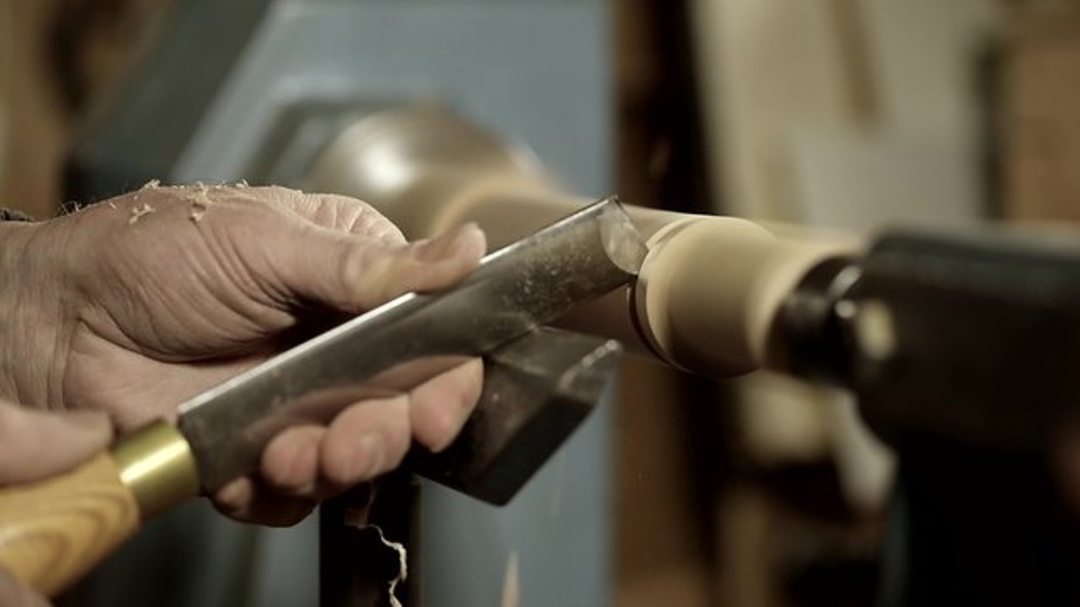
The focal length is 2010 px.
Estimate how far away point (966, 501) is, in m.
0.578
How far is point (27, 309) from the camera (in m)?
0.758
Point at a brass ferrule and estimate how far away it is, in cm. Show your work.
Location: (157, 467)
Edge pixels: (137, 430), (174, 504)
Size in pixels = √((174 − 137)² + (504 − 430)²) = 83 px
True size ≈ 2.5 cm
Depth = focal length × true size / size in pixels = 2010 × 2.5 / 83 = 60.5 cm
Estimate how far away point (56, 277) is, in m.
0.740
